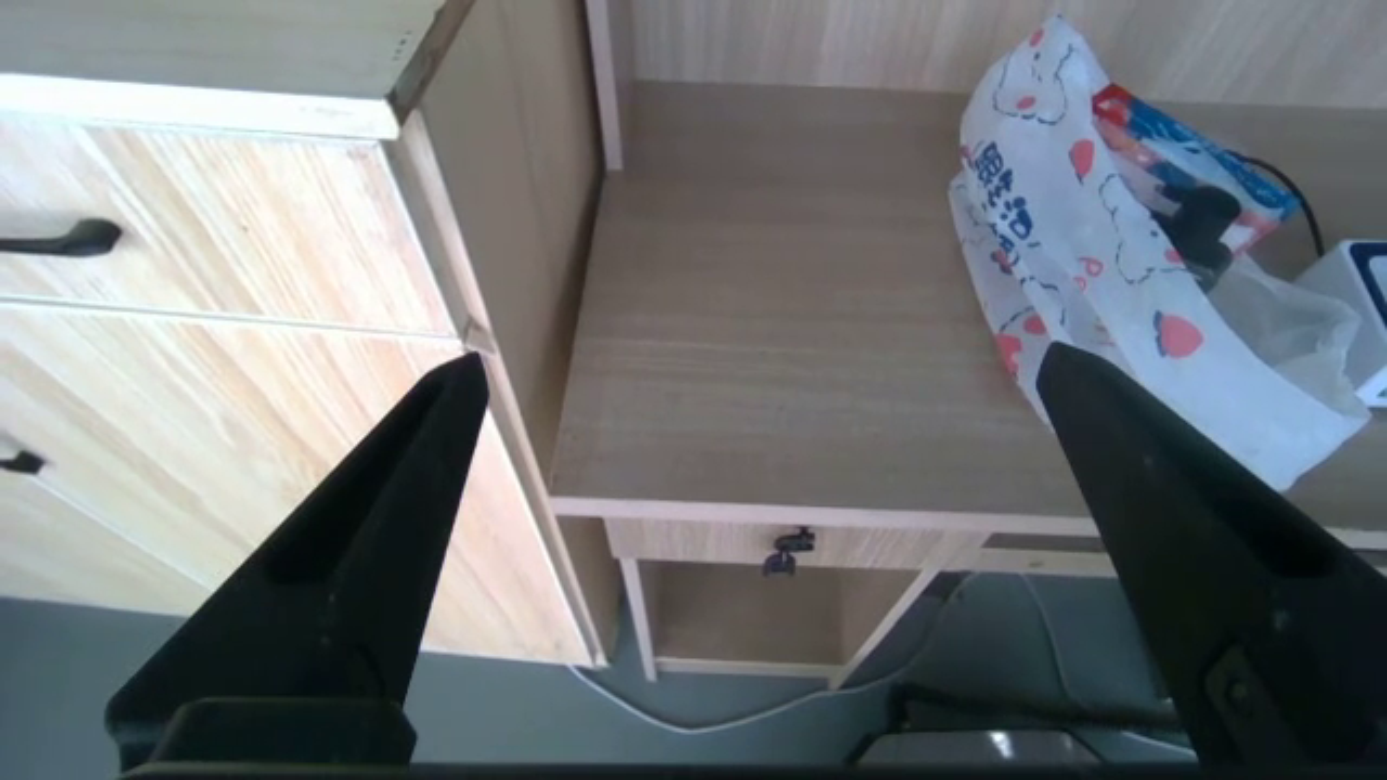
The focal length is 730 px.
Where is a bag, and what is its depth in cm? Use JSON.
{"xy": [1106, 239], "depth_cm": 44.2}
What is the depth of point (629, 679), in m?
1.068
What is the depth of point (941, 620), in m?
1.111
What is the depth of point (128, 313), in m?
0.413
